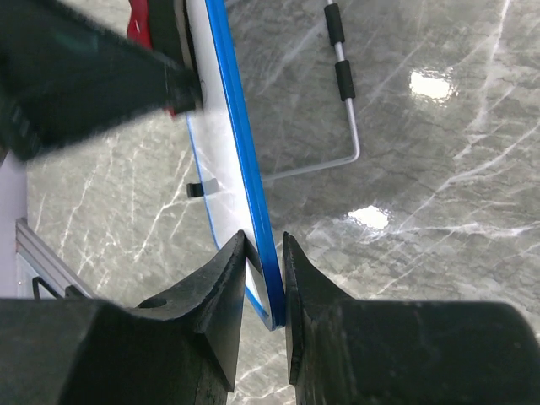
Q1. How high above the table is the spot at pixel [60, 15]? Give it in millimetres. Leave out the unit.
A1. 172

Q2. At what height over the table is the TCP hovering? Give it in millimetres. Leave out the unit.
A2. 127

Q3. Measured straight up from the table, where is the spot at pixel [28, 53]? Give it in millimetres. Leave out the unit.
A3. 181

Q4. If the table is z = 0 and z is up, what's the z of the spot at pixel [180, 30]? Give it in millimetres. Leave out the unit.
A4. 128

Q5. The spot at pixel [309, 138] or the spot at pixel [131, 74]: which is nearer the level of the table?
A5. spot at pixel [309, 138]

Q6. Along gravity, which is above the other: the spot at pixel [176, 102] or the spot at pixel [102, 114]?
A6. spot at pixel [102, 114]

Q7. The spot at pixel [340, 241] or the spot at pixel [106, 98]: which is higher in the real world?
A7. spot at pixel [106, 98]

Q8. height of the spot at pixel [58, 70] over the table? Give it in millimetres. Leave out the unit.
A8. 173

